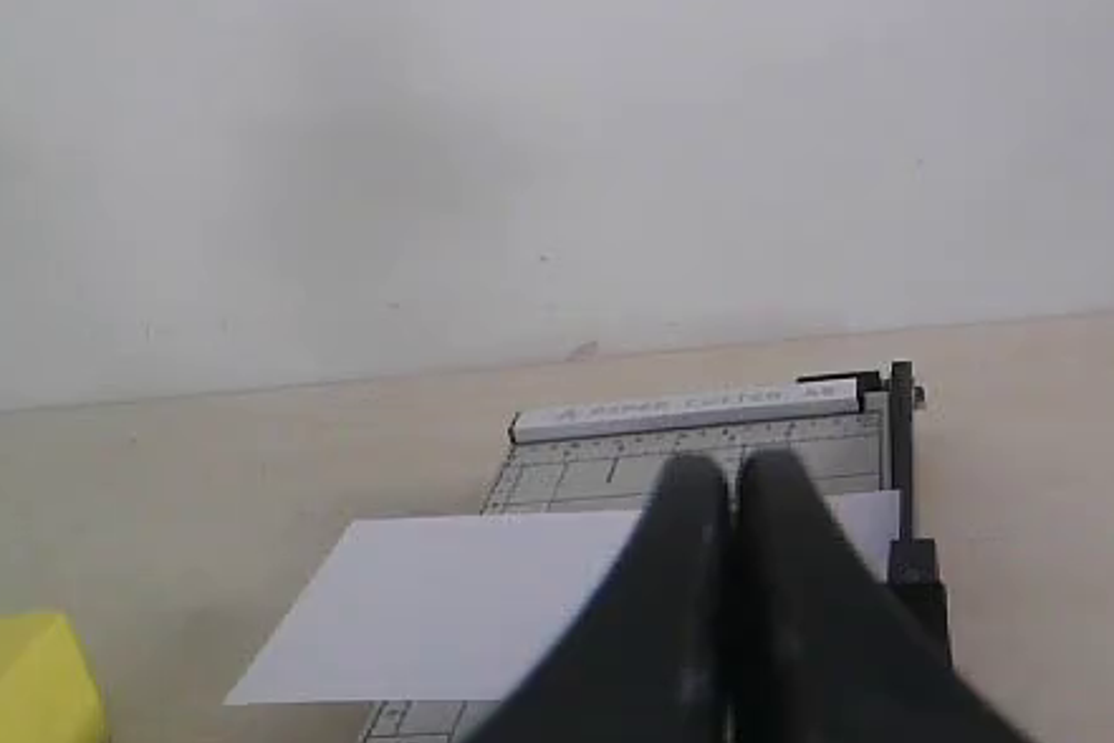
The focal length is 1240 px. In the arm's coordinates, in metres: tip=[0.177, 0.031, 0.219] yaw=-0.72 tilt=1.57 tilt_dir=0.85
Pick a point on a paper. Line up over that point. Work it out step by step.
Paper: at (453, 605)
Where the gripper would land: below the picture
Gap right in the picture ≈ -0.142 m
Gap up in the picture ≈ 0.293 m
Picture right, in the arm's axes = (cos(yaw), sin(yaw)) = (cos(-0.72), sin(-0.72)) = (0.752, -0.659)
Picture up, in the arm's axes = (-sin(yaw), cos(yaw)) = (0.659, 0.752)
Move = gap right × picture right + gap up × picture up = -0.142 × (0.752, -0.659) + 0.293 × (0.659, 0.752) = (0.086, 0.314) m
Target = tip + move = (0.177, 0.031) + (0.086, 0.314) = (0.263, 0.345) m
Length of the move = √(0.086² + 0.314²) = 0.326 m
Lined up already (within 0.02 m)? 0.326 ≥ 0.02, so no
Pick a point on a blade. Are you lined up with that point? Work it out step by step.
Blade: at (908, 501)
Where the gripper would land: below the picture
Gap right in the picture ≈ 0.036 m
Gap up in the picture ≈ 0.308 m
Picture right, in the arm's axes = (cos(yaw), sin(yaw)) = (cos(-0.72), sin(-0.72)) = (0.752, -0.659)
Picture up, in the arm's axes = (-sin(yaw), cos(yaw)) = (0.659, 0.752)
Move = gap right × picture right + gap up × picture up = 0.036 × (0.752, -0.659) + 0.308 × (0.659, 0.752) = (0.230, 0.208) m
Target = tip + move = (0.177, 0.031) + (0.230, 0.208) = (0.407, 0.239) m
Length of the move = √(0.230² + 0.208²) = 0.310 m
Lined up (within 0.02 m)? 0.310 ≥ 0.02, so no
